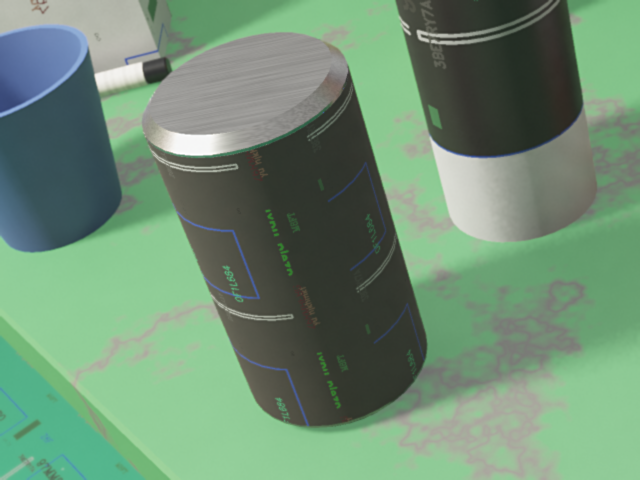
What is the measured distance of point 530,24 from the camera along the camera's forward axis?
0.428 m

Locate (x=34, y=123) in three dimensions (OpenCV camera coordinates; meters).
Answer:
(-0.119, -0.048, 0.517)

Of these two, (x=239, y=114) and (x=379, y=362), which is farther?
(x=379, y=362)

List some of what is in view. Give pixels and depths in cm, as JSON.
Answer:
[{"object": "can", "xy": [290, 225], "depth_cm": 37.2}]

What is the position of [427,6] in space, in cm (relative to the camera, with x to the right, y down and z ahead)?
(3.7, -8.0, 42.7)

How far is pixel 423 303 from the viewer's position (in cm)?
46.5

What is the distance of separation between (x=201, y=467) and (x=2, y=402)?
119.0cm

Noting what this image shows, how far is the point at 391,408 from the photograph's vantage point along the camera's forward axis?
16.78 inches

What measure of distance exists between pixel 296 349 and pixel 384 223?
4.9cm

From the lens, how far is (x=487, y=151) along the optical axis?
17.95 inches

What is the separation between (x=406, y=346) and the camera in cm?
41.9

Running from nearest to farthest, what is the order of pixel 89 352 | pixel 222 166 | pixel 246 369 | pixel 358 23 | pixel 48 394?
pixel 222 166 → pixel 246 369 → pixel 89 352 → pixel 358 23 → pixel 48 394

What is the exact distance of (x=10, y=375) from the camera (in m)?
1.596

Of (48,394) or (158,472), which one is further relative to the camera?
(48,394)

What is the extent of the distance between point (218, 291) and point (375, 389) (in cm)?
6.3

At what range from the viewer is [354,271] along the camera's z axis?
15.34 inches

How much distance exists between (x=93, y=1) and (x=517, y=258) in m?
0.301

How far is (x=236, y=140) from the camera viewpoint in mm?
355
